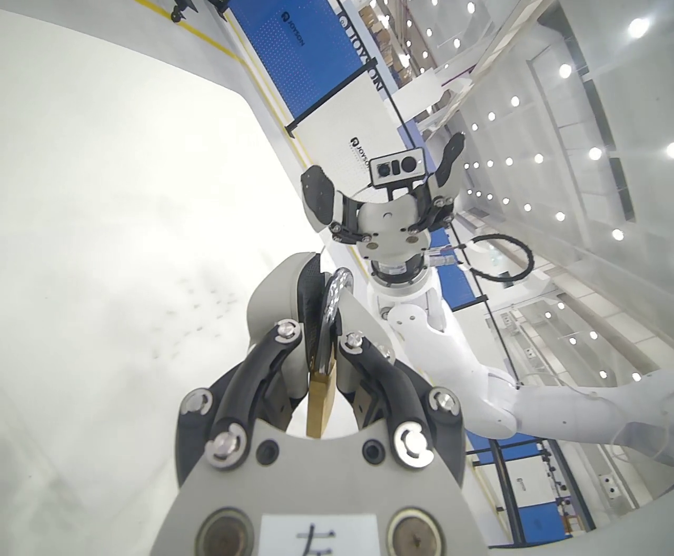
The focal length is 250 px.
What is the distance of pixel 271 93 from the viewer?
8.656ft

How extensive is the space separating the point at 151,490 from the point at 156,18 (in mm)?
2577

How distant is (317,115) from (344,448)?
3141 millimetres

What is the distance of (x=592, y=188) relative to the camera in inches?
174.73

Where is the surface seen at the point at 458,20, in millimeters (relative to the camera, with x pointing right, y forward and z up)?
(2741, 4768, 5378)

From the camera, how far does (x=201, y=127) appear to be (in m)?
0.390

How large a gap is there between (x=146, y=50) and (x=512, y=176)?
723.8 centimetres

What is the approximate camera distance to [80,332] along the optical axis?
175 millimetres

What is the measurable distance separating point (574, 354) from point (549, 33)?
615.4 cm

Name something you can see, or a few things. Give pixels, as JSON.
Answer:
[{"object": "silver shackle", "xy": [337, 284]}, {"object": "brass lock", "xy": [321, 392]}]

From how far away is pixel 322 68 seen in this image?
7.944 ft

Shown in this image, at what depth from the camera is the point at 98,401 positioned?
170 mm

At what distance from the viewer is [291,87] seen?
8.390 feet

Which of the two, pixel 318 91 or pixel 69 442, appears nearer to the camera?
pixel 69 442

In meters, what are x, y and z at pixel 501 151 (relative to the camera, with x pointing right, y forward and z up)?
(4.197, 5.835, 3.051)

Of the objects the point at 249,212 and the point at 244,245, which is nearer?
the point at 244,245

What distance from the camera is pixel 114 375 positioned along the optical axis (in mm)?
185

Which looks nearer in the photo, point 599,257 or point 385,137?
point 385,137
